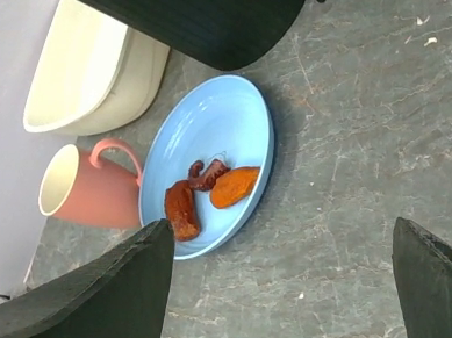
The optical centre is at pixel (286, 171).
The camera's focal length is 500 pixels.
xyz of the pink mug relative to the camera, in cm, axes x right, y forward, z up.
(-21.1, 53.3, -1.7)
